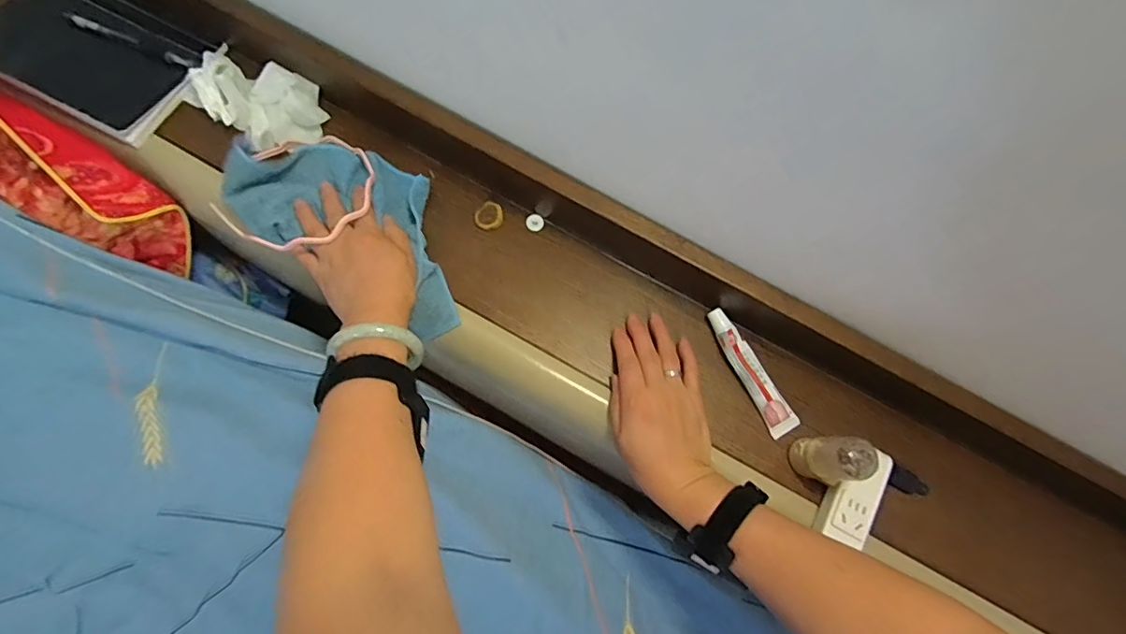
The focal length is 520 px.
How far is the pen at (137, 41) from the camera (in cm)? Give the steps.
Edges: (65, 13), (197, 65)
Physical size across the line of sight ≈ 13.8 cm
Size in the image = √((197 - 65)² + (65 - 13)²) = 142 px
Distance from the camera = focal length × physical size / size in the image = 520 × 13.8 / 142 = 50.5 cm
